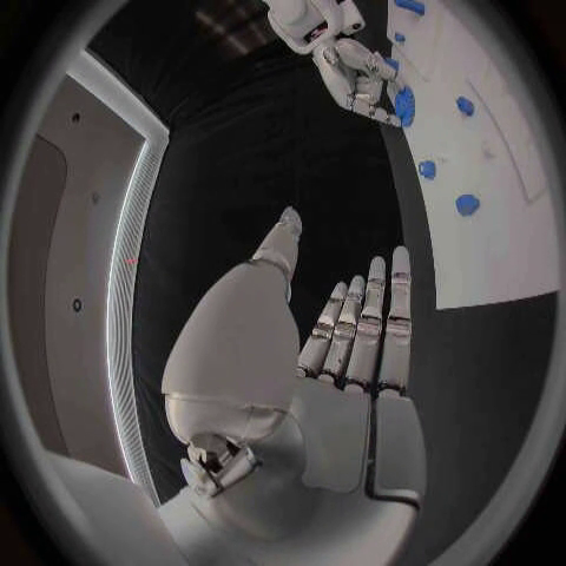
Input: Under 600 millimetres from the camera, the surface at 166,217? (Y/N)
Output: N.
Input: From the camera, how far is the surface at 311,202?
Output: 614 millimetres.
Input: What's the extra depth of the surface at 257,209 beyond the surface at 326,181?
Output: 116 millimetres.
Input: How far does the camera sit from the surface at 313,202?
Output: 612 millimetres.
